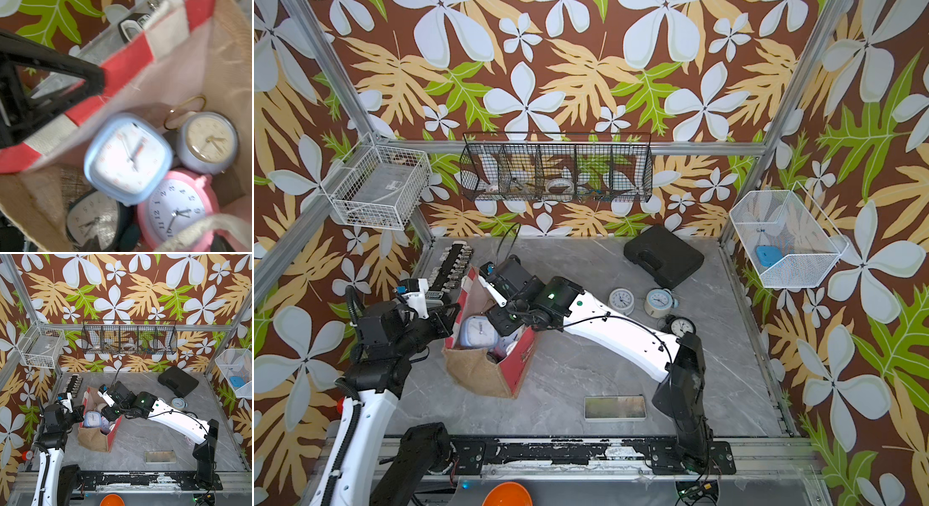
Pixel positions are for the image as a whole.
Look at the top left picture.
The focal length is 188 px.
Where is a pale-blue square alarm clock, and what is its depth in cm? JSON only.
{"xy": [128, 157], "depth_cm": 21.7}
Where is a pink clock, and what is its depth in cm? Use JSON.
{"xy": [177, 207], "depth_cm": 25.1}
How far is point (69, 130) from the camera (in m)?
0.173
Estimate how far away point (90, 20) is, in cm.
47.8
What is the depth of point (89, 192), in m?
0.259
